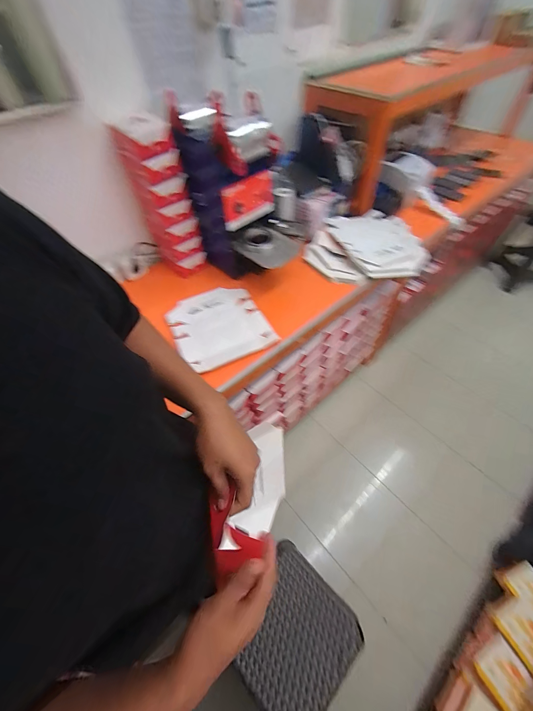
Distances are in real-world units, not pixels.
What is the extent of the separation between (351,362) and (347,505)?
69.2 cm

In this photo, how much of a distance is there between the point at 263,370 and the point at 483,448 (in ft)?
4.654

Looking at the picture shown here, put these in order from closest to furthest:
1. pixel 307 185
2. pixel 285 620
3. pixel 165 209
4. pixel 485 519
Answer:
1. pixel 285 620
2. pixel 165 209
3. pixel 307 185
4. pixel 485 519

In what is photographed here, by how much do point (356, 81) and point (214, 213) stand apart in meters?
1.154

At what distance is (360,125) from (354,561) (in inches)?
71.83

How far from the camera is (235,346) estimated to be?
91.5cm

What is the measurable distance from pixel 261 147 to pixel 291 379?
74.3 centimetres

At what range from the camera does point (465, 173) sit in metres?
1.584

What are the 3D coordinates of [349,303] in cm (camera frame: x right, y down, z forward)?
(31.1, -19.5, 107.7)

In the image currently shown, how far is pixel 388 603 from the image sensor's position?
45.57 inches

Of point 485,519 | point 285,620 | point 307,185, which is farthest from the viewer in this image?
point 485,519

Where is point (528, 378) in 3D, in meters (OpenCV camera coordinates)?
(1.621, 0.142, 1.790)

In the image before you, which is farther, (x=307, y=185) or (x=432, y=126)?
(x=432, y=126)

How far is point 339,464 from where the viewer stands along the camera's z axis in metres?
1.468

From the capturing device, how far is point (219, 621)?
0.297 metres

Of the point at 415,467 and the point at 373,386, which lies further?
the point at 373,386

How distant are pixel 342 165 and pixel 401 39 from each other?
1.041 metres

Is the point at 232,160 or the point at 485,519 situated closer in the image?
the point at 232,160

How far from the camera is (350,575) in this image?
1262 mm

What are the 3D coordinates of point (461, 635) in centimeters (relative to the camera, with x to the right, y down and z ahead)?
(69.4, 100.0, 103.2)

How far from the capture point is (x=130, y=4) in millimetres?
797

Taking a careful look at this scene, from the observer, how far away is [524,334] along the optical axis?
1.958 meters

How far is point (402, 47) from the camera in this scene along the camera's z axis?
150.4 cm
